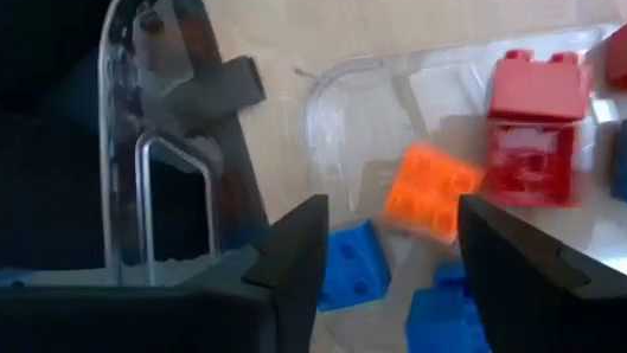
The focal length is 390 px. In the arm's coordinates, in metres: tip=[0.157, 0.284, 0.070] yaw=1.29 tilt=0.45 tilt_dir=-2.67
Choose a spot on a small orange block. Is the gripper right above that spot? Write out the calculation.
Small orange block: pixel (437, 179)
Going straight down, the gripper lands at: (421, 182)
Offset right in the image ≈ 0.006 m
Offset up in the image ≈ 0.002 m
Image right, in the arm's axes = (cos(yaw), sin(yaw)) = (cos(1.29), sin(1.29)) = (0.277, 0.961)
Image up, in the arm's axes = (-sin(yaw), cos(yaw)) = (-0.961, 0.277)
Move = offset right × image right + offset up × image up = 0.006 × (0.277, 0.961) + 0.002 × (-0.961, 0.277) = (0.000, 0.006) m
Goal = tip + move = (0.157, 0.284) + (0.000, 0.006) = (0.157, 0.290) m
Length of the move = √(0.000² + 0.006²) = 0.006 m
Lined up (within 0.02 m)? 0.006 < 0.02, so yes
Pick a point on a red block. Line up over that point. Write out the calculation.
Red block: pixel (542, 88)
Going straight down, the gripper lands at: (421, 182)
Offset right in the image ≈ 0.044 m
Offset up in the image ≈ 0.037 m
Image right, in the arm's axes = (cos(yaw), sin(yaw)) = (cos(1.29), sin(1.29)) = (0.277, 0.961)
Image up, in the arm's axes = (-sin(yaw), cos(yaw)) = (-0.961, 0.277)
Move = offset right × image right + offset up × image up = 0.044 × (0.277, 0.961) + 0.037 × (-0.961, 0.277) = (-0.023, 0.053) m
Goal = tip + move = (0.157, 0.284) + (-0.023, 0.053) = (0.134, 0.337) m
Length of the move = √((-0.023)² + 0.053²) = 0.058 m
Lined up to begin with (within 0.02 m)? 0.058 ≥ 0.02, so no
